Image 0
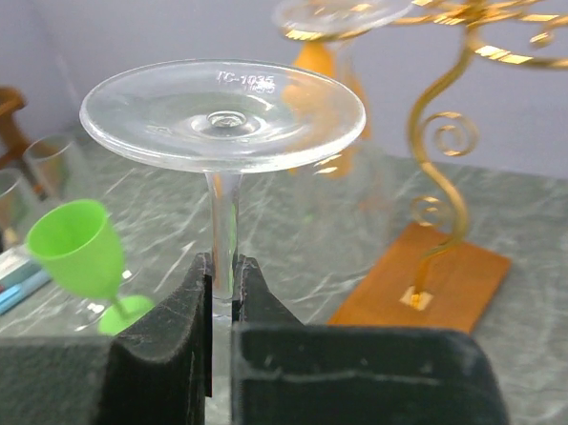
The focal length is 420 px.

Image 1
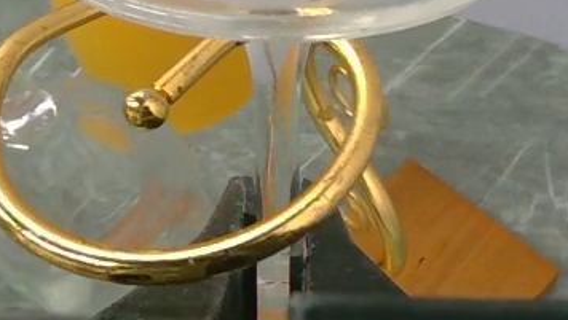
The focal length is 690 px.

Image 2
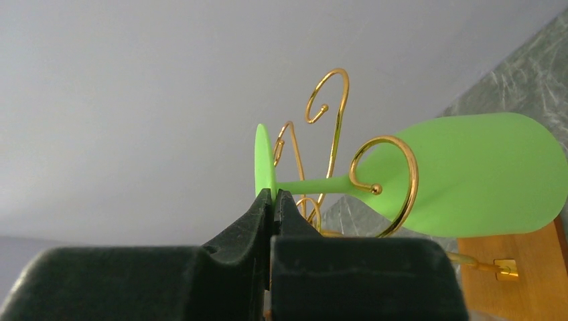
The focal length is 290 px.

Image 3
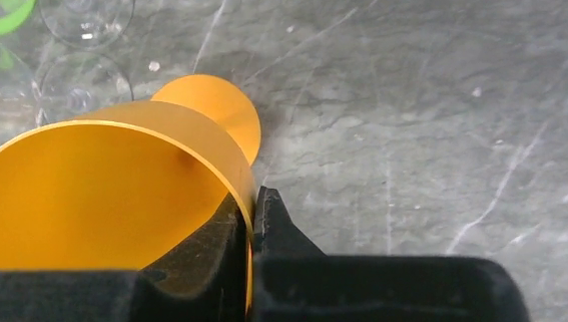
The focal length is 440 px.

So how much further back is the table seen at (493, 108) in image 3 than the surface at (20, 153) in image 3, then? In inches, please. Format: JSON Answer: {"answer_in": 6.7}
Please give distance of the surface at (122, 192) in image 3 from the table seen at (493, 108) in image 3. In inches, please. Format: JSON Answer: {"answer_in": 9.7}
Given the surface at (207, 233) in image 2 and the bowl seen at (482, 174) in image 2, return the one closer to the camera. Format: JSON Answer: {"answer": "bowl seen at (482, 174) in image 2"}
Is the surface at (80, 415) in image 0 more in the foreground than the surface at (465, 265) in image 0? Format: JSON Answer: {"answer": true}
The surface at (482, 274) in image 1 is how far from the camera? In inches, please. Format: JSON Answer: {"answer_in": 16.2}
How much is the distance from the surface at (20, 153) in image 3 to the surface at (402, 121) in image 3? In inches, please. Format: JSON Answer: {"answer_in": 9.3}
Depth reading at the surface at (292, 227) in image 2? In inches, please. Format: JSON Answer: {"answer_in": 3.6}
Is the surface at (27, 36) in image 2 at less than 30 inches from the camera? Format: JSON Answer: {"answer": true}
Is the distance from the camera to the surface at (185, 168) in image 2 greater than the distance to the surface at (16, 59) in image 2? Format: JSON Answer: {"answer": true}
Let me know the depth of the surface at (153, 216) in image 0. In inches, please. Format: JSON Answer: {"answer_in": 25.7}
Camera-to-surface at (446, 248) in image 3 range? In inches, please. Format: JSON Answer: {"answer_in": 12.4}
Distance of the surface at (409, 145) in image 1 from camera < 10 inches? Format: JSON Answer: {"answer": false}
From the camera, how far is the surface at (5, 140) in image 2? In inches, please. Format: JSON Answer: {"answer_in": 21.5}
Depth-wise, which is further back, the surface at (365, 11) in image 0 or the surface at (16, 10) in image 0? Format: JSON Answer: {"answer": "surface at (16, 10) in image 0"}
